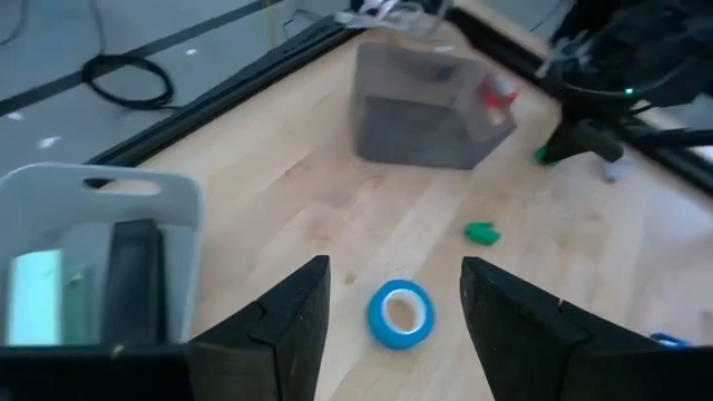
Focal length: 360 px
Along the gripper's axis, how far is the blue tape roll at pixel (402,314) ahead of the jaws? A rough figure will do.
21 cm
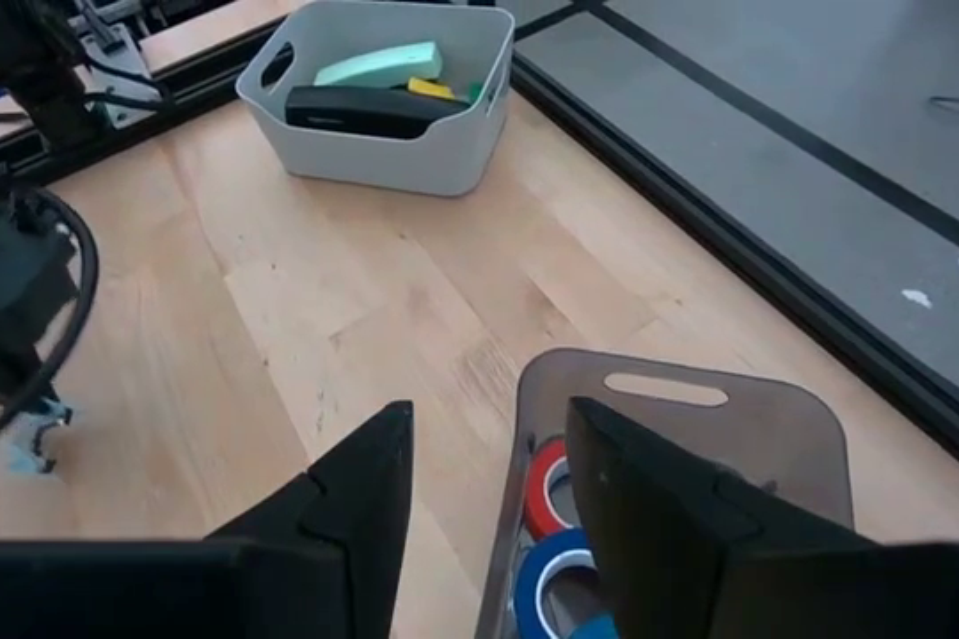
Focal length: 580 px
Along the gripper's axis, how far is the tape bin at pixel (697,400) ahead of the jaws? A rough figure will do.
17 cm
